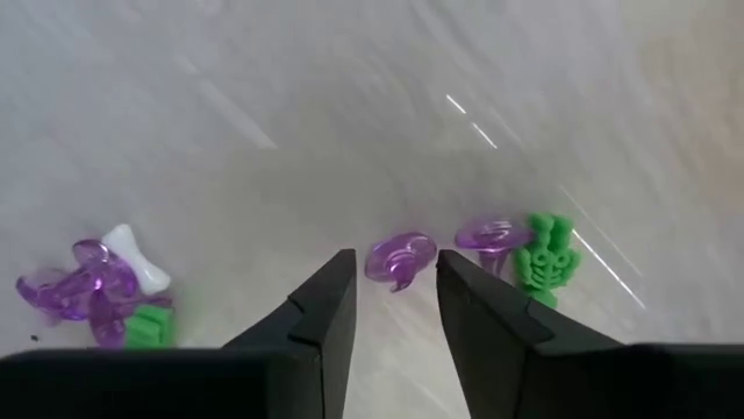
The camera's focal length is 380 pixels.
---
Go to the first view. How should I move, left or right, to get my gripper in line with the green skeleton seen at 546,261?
Right.
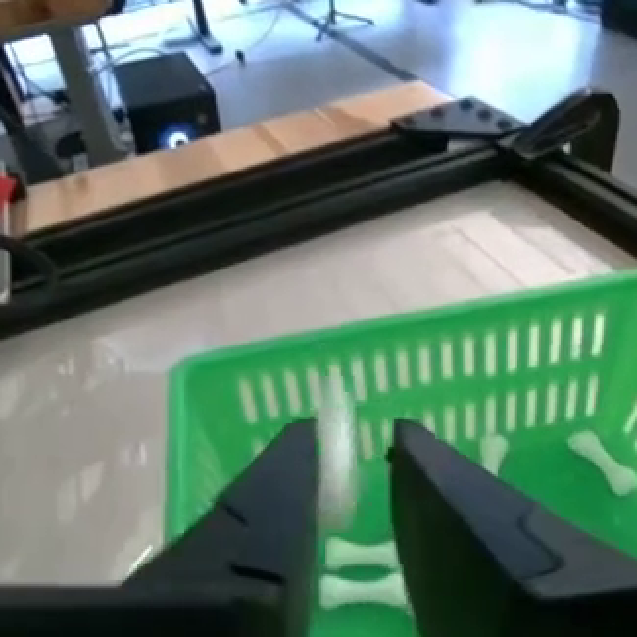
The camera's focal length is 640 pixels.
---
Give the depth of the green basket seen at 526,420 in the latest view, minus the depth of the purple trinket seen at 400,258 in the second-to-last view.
8.9 cm.
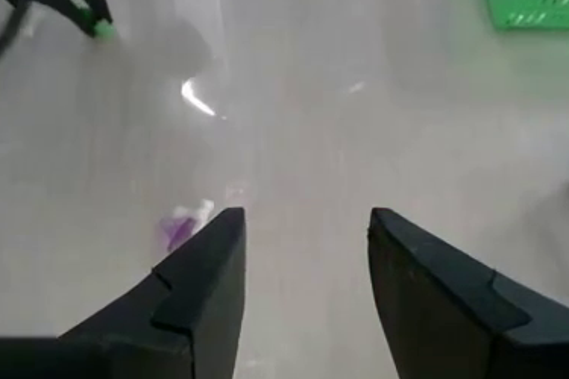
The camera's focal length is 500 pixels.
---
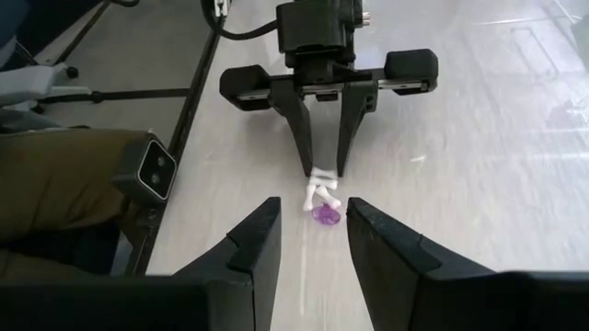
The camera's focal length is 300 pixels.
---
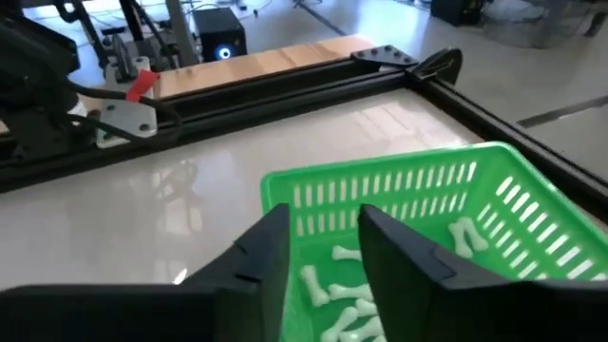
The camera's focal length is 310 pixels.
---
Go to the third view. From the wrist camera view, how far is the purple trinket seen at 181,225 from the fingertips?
20.6 cm.
